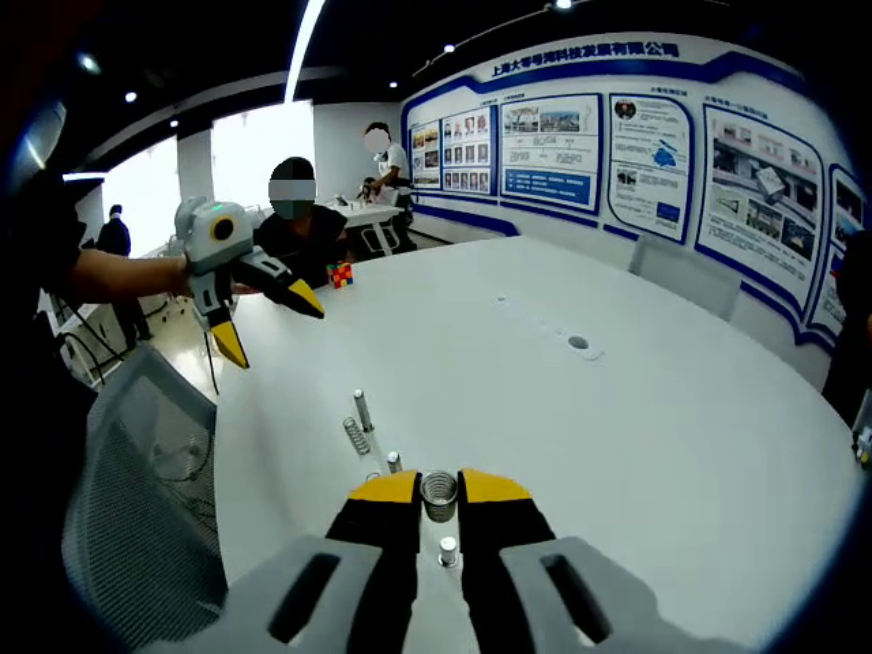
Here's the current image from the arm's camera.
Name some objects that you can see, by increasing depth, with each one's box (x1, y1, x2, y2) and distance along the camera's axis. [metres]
silver metal pin: [439, 537, 458, 567], 0.161 m
silver metal pin: [353, 390, 373, 432], 0.297 m
colorful puzzle cube: [327, 262, 353, 289], 0.707 m
white desk: [330, 202, 402, 256], 2.125 m

